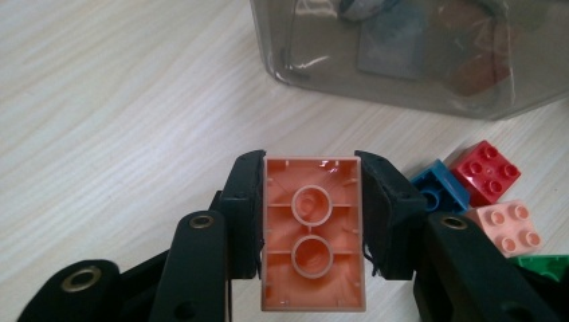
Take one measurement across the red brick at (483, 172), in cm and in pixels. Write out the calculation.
True size ≈ 3.3 cm
Edge pixels: (467, 188), (502, 154)
Apparent size = √((502 - 467)² + (188 - 154)²) = 49 px
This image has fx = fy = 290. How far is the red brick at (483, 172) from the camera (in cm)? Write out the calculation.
Depth = focal length × true size / apparent size = 290 × 3.3 / 49 = 19.5 cm
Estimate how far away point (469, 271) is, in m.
0.056
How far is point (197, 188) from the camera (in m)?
0.197
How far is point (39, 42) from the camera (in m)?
0.223
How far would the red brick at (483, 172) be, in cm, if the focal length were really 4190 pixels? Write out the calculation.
Depth = focal length × true size / apparent size = 4190 × 3.3 / 49 = 282.2 cm
